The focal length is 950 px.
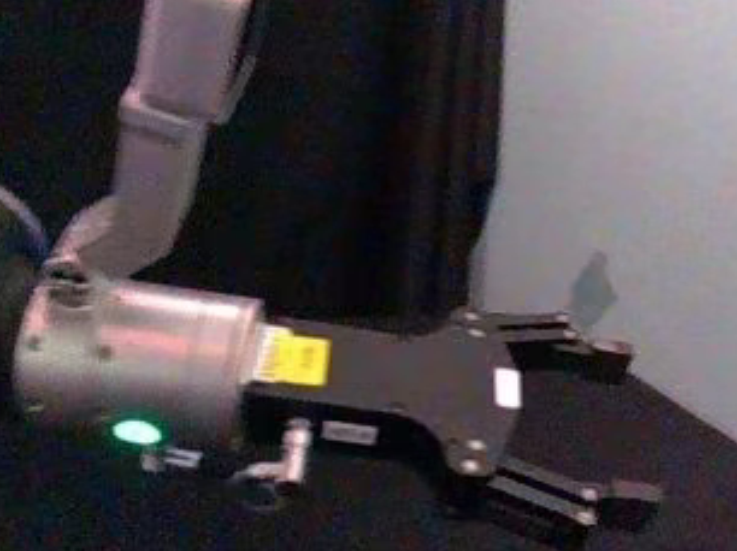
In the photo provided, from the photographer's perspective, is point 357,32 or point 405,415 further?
point 357,32

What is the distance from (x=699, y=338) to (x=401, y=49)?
461mm

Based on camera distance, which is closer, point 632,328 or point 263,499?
point 263,499

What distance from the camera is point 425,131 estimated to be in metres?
0.967

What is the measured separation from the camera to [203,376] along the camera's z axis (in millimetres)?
333

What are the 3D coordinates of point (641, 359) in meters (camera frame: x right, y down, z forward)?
(0.222, 0.069, 0.750)

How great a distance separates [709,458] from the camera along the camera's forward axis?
0.605 meters

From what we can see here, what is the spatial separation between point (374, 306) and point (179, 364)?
28.37 inches

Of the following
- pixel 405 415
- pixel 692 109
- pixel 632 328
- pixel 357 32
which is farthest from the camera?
pixel 357 32

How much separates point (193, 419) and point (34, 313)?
63 mm

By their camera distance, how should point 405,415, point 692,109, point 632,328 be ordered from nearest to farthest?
point 405,415
point 692,109
point 632,328

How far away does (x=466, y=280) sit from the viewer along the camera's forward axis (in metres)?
1.039

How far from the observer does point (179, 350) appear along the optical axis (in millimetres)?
334

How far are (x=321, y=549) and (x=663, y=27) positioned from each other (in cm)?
47.1

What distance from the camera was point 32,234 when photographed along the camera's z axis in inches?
14.52

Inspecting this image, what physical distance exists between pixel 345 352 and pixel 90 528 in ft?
0.708

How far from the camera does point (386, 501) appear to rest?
1.738 ft

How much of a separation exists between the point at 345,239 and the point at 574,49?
32.2cm

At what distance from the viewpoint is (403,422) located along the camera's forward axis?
1.086 feet

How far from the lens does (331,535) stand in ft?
1.622

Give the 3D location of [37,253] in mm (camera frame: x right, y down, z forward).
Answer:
(-120, -8, 362)

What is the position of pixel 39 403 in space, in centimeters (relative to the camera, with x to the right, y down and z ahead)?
(-11.0, 4.4, 33.4)

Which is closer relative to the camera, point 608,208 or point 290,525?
point 290,525
